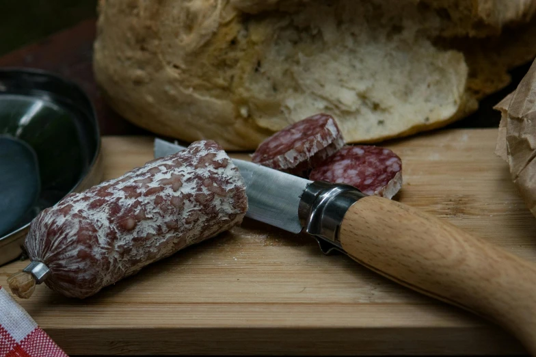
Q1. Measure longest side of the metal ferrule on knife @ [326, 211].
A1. 2.4 centimetres

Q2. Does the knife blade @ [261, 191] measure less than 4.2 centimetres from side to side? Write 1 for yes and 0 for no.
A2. 1

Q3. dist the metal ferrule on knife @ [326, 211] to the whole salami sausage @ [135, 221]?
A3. 6.5 centimetres

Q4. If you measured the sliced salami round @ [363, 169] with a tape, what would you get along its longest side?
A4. 3.4 centimetres

